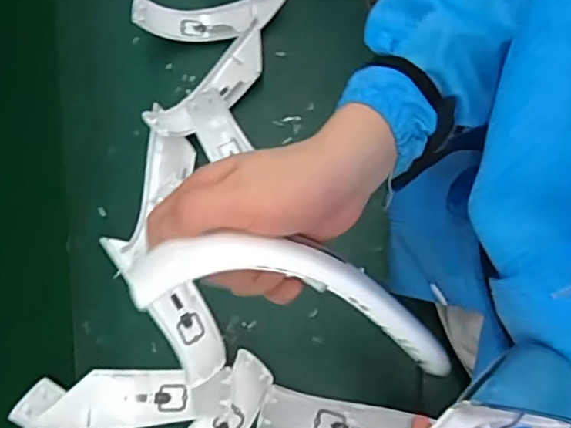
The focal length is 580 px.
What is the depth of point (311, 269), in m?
0.295
